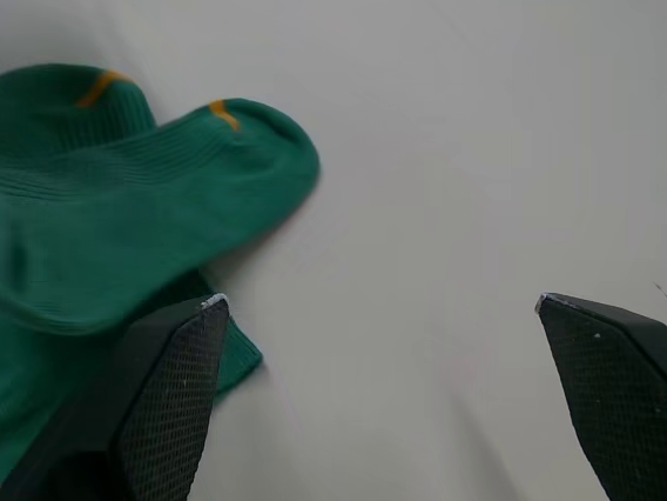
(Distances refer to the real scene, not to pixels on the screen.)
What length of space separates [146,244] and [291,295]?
0.209 ft

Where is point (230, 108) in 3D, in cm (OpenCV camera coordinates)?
(-5.5, -7.5, 24.8)

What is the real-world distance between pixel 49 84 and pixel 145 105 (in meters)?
0.044

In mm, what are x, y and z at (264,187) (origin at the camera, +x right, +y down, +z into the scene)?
(-33, -30, 225)

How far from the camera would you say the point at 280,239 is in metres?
0.215

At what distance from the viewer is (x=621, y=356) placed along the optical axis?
7.1 centimetres

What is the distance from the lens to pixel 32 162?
20.9cm

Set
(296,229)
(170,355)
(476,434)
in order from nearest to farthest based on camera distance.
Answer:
(170,355)
(476,434)
(296,229)

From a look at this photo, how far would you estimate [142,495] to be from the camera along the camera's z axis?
0.060 m

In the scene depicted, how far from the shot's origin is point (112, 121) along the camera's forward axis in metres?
0.228

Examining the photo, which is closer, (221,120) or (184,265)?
(184,265)

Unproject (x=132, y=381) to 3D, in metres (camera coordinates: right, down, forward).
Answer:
(-0.028, 0.018, 0.063)

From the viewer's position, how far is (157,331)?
74 mm

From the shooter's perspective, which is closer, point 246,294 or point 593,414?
point 593,414

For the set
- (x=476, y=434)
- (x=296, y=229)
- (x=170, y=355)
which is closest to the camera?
(x=170, y=355)

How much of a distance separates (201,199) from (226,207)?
0.039ft

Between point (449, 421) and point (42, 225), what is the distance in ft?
0.583

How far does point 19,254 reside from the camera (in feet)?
0.568

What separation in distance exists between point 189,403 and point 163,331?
0.014 metres

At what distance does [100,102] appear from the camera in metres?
0.229

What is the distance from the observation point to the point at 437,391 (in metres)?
0.179

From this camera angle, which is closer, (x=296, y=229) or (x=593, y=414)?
(x=593, y=414)

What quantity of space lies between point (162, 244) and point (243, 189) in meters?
0.048
